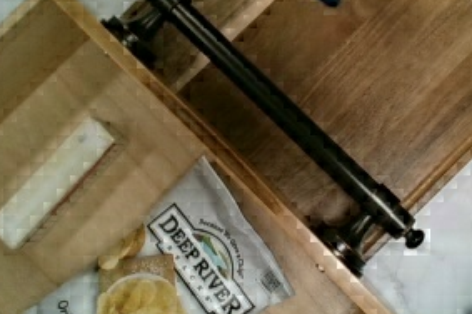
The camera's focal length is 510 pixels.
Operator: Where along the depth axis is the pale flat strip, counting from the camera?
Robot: 40.0 centimeters
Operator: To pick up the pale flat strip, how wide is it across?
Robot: 3.0 centimeters
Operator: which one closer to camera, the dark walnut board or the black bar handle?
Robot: The black bar handle
